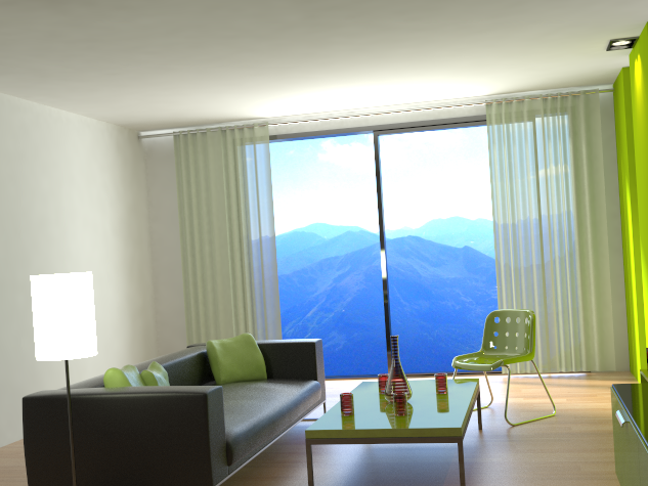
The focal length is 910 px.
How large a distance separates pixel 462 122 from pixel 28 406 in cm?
538

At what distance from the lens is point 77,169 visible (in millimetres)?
7981

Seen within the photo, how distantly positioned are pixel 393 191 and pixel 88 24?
10246 mm

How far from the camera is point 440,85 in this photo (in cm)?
782

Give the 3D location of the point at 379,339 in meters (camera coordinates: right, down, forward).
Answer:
(0.92, 1.60, 15.07)

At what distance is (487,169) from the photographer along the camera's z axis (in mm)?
14772

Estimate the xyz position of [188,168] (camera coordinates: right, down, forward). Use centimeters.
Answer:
(-137, -76, 923)

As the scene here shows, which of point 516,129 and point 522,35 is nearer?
point 522,35

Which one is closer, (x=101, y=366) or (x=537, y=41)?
(x=537, y=41)

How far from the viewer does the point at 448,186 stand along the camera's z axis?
1492 cm

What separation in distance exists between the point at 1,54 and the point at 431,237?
10.1m

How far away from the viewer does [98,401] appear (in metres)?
4.51

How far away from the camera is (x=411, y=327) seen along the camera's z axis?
1501cm

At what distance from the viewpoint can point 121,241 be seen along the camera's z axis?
28.7 feet

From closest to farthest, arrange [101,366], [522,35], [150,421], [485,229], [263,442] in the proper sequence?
[150,421] → [263,442] → [522,35] → [101,366] → [485,229]

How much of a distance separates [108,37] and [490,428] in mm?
3558

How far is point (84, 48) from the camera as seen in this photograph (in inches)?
224

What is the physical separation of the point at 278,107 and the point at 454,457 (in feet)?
13.6

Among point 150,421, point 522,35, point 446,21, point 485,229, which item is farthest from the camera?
point 485,229

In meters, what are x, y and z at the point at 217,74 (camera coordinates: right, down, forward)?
(-0.79, -1.25, 6.73)

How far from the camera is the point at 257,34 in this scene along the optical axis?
5.62 metres

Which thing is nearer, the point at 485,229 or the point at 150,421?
the point at 150,421

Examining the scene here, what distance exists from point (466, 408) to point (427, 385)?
37.8 inches
